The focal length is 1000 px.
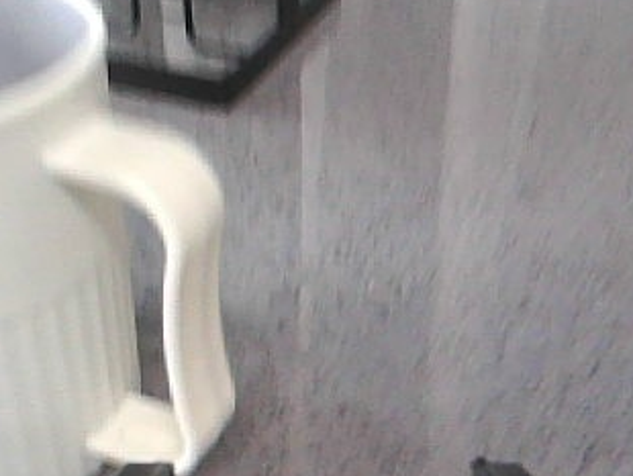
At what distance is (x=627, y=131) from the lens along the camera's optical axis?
0.38 meters

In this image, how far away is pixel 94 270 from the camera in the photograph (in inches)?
8.18

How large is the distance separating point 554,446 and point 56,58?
0.15 meters

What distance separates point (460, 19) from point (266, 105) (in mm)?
119

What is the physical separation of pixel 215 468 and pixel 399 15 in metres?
0.28

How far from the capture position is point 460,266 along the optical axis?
306 millimetres

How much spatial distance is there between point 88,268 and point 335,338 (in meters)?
0.09

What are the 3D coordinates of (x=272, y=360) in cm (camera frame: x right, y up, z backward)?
(-1.2, -3.3, -26.9)

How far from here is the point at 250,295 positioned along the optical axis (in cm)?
29.4

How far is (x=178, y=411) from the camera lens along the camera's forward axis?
0.21 metres

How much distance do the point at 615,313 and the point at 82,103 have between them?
168 millimetres

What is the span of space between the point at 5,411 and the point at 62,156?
0.06 meters

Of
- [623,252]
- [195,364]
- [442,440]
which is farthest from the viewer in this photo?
[623,252]

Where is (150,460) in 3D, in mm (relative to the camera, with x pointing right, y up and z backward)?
(-37, -50, -223)

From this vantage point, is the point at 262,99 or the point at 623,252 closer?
the point at 623,252

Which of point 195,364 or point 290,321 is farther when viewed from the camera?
point 290,321

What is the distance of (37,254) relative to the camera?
19.3 centimetres

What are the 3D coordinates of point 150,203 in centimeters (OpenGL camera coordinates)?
(-3.0, 0.6, -18.0)

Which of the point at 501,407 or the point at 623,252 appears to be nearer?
the point at 501,407

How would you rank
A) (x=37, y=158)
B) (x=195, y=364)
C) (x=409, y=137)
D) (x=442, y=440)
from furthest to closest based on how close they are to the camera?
1. (x=409, y=137)
2. (x=442, y=440)
3. (x=195, y=364)
4. (x=37, y=158)

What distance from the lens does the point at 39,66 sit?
24.0 centimetres

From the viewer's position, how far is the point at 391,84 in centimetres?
41.0

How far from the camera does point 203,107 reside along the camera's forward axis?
389 mm
